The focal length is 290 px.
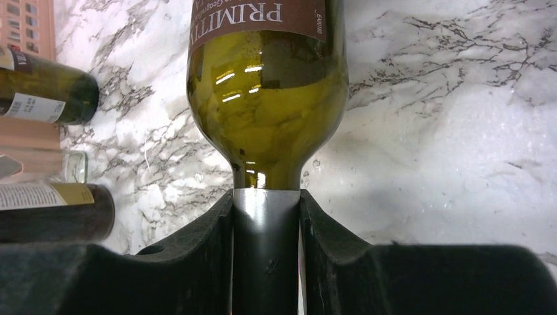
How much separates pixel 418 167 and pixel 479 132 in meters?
0.039

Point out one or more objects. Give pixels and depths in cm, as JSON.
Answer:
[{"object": "wine bottle", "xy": [266, 98], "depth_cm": 10.3}, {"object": "dark foil capsule", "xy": [266, 263], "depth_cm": 11.0}]

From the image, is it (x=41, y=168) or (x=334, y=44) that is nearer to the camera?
(x=334, y=44)

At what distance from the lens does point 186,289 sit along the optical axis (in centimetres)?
6.2

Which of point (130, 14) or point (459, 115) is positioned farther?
point (130, 14)

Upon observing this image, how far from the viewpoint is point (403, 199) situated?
186mm

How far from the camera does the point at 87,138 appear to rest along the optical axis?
37.3cm

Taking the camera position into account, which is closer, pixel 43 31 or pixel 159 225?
pixel 159 225

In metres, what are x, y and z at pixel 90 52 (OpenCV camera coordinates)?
(-0.256, -0.144, 0.381)

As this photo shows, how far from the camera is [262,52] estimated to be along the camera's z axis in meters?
0.101

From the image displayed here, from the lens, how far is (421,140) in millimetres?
183

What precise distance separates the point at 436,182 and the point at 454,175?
11 millimetres

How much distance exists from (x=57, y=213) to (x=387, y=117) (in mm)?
319

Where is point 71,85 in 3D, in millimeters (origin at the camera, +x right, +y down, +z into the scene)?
(-250, -89, 338)

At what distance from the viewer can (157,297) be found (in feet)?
0.171

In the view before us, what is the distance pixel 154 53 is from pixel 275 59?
269 mm

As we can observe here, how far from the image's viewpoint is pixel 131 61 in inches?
13.26

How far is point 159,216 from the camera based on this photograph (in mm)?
297
